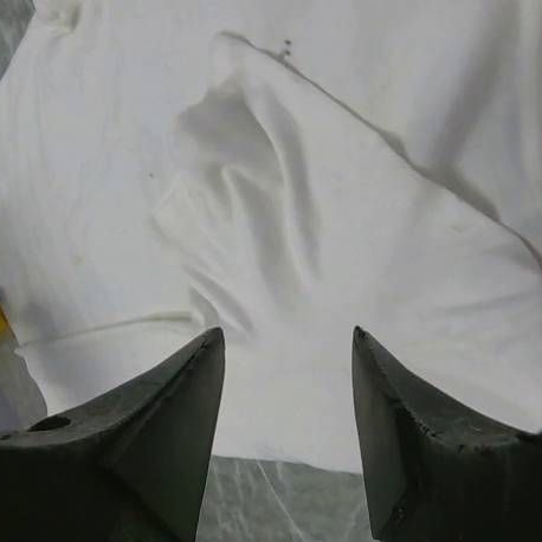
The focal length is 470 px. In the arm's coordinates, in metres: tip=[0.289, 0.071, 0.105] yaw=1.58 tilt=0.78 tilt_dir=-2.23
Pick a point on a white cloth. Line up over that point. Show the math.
White cloth: at (486, 94)
Where the gripper would land: (418, 256)
Error right in the image ≈ 0.022 m
Error up in the image ≈ 0.071 m
Image right, in the arm's axes = (cos(yaw), sin(yaw)) = (cos(1.58), sin(1.58)) = (-0.009, 1.000)
Image up, in the arm's axes = (-sin(yaw), cos(yaw)) = (-1.000, -0.009)
Move = error right * image right + error up * image up = 0.022 * (-0.009, 1.000) + 0.071 * (-1.000, -0.009) = (-0.071, 0.021) m
Target = tip + move = (0.289, 0.071) + (-0.071, 0.021) = (0.218, 0.092) m
Length of the move = sqrt((-0.071)^2 + 0.021^2) = 0.074 m
Lined up before the move (within 0.02 m)? 0.074 >= 0.02, so no
